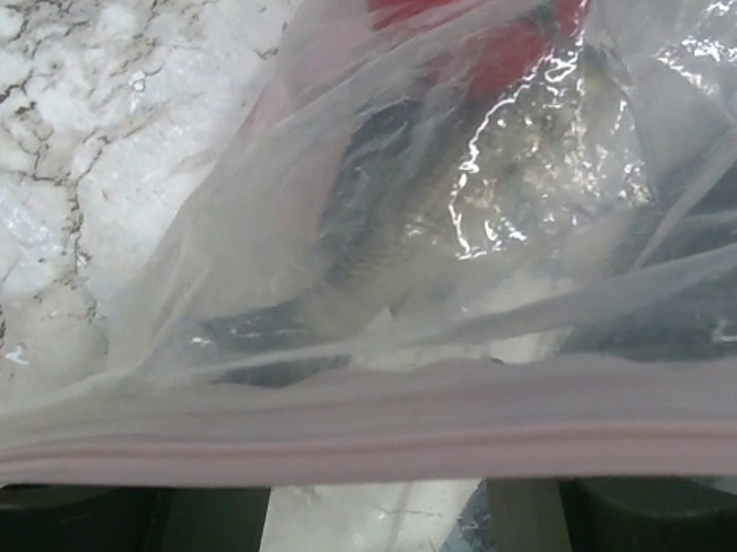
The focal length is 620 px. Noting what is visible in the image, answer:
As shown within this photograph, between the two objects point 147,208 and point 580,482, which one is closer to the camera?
point 580,482

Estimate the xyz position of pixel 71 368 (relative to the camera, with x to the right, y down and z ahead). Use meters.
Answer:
(-0.095, 0.030, 0.200)

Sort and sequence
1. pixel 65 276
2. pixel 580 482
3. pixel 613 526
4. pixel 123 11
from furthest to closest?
1. pixel 123 11
2. pixel 65 276
3. pixel 580 482
4. pixel 613 526

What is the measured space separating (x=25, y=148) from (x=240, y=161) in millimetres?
71

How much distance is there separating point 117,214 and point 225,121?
0.179 feet

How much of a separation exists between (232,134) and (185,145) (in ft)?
0.062

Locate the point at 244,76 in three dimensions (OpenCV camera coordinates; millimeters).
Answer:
(-48, -77, 245)

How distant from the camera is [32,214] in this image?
0.201 meters

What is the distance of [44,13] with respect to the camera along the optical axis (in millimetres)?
212

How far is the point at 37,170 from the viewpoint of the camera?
20.4 centimetres

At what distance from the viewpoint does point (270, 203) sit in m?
0.246

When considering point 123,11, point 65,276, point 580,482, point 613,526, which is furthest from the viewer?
point 123,11

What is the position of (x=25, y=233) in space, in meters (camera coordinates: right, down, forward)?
(-0.108, -0.013, 0.200)

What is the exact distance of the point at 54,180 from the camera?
0.206m

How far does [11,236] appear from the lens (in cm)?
19.8

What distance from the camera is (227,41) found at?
24.3 cm

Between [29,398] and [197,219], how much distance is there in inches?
3.21

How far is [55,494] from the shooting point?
68mm

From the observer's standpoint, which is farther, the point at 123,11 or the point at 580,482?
the point at 123,11

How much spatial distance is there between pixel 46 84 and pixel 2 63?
0.043 feet

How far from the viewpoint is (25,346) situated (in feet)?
0.640

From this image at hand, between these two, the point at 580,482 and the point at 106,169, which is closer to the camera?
the point at 580,482
